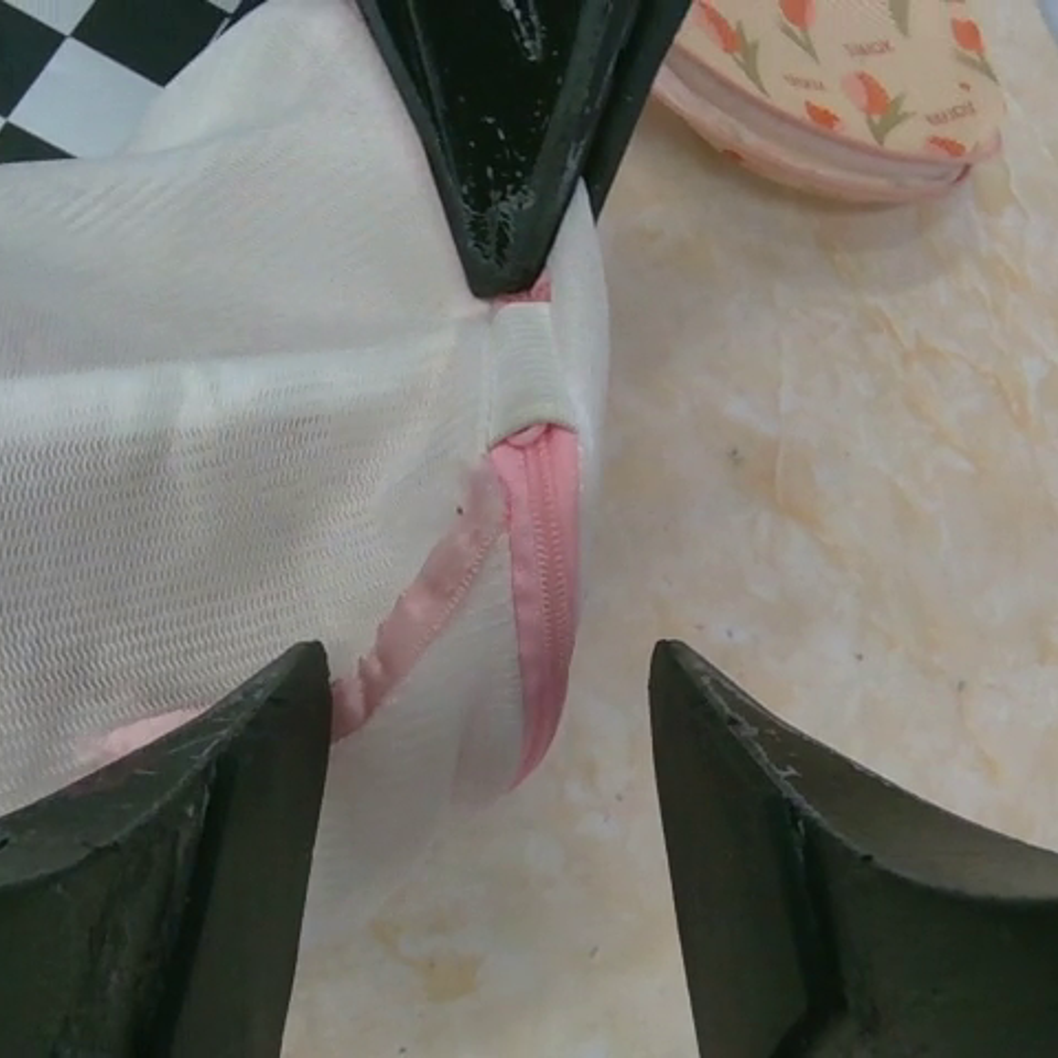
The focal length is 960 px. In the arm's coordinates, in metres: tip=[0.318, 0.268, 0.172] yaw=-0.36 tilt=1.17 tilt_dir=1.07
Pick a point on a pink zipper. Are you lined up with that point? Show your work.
Pink zipper: at (538, 457)
Going straight down, the gripper lands at: (491, 667)
Error right in the picture ~ -0.002 m
Error up in the picture ~ 0.026 m
Picture right, in the arm's axes = (cos(yaw), sin(yaw)) = (cos(-0.36), sin(-0.36)) = (0.936, -0.352)
Picture up, in the arm's axes = (-sin(yaw), cos(yaw)) = (0.352, 0.936)
Move = error right * picture right + error up * picture up = -0.002 * (0.936, -0.352) + 0.026 * (0.352, 0.936) = (0.007, 0.025) m
Goal = tip + move = (0.318, 0.268) + (0.007, 0.025) = (0.325, 0.293) m
Length of the move = sqrt(0.007**2 + 0.025**2) = 0.026 m
Lined up (within 0.02 m)? 0.026 >= 0.02, so no
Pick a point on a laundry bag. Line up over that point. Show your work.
Laundry bag: at (836, 89)
Going straight down, the gripper lands at: (491, 667)
Error right in the picture ~ 0.175 m
Error up in the picture ~ 0.251 m
Picture right, in the arm's axes = (cos(yaw), sin(yaw)) = (cos(-0.36), sin(-0.36)) = (0.936, -0.352)
Picture up, in the arm's axes = (-sin(yaw), cos(yaw)) = (0.352, 0.936)
Move = error right * picture right + error up * picture up = 0.175 * (0.936, -0.352) + 0.251 * (0.352, 0.936) = (0.252, 0.173) m
Goal = tip + move = (0.318, 0.268) + (0.252, 0.173) = (0.570, 0.441) m
Length of the move = sqrt(0.252**2 + 0.173**2) = 0.306 m
Already lined up (within 0.02 m)? 0.306 >= 0.02, so no
